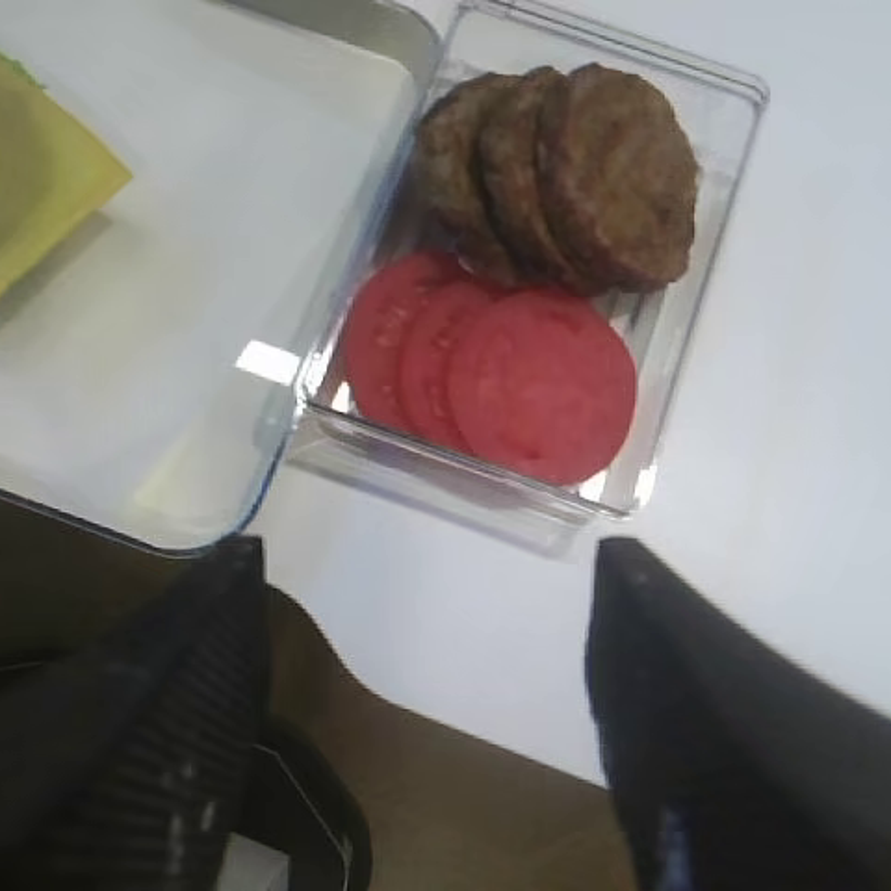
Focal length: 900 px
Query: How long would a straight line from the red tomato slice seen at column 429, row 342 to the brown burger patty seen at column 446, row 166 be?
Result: 68 millimeters
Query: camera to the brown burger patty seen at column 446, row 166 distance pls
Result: 347 millimeters
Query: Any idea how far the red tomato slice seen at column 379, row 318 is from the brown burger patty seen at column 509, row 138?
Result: 84 millimeters
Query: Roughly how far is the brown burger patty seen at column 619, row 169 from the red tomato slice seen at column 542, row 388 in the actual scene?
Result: 92 millimeters
